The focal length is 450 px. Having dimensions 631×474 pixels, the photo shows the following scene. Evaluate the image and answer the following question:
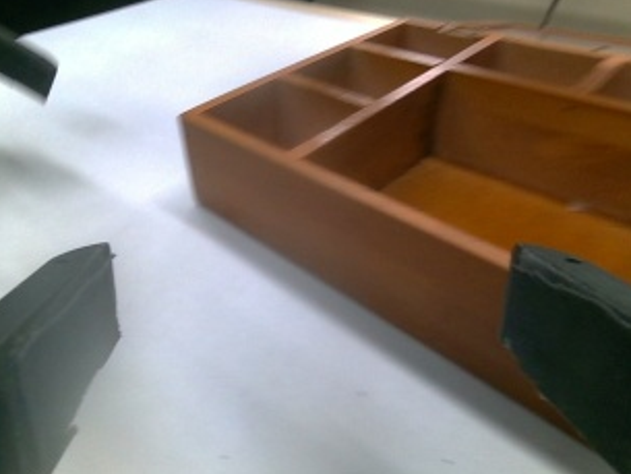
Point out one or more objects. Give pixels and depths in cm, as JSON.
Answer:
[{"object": "box", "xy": [449, 181], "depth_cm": 24.7}]

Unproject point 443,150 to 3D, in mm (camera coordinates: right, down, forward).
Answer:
(72, -49, 264)

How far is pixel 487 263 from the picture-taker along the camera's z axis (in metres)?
0.132

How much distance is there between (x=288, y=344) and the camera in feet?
0.552

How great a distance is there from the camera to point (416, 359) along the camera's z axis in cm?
16.5

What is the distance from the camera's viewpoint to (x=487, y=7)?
4.527ft

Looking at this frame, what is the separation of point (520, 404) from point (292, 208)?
4.04 inches

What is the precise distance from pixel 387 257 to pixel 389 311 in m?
0.026

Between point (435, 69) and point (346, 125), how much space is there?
79 mm

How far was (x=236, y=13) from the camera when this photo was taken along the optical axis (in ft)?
1.665

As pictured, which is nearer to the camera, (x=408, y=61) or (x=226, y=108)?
(x=226, y=108)

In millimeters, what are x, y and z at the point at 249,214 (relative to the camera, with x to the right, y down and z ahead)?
(-30, -10, 202)

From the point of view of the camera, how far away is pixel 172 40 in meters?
0.442

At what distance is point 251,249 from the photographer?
20.7cm

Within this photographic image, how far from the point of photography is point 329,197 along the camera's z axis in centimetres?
16.1

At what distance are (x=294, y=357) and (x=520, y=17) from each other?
148.7cm

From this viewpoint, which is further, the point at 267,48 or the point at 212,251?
the point at 267,48

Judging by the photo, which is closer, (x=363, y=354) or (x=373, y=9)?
(x=363, y=354)
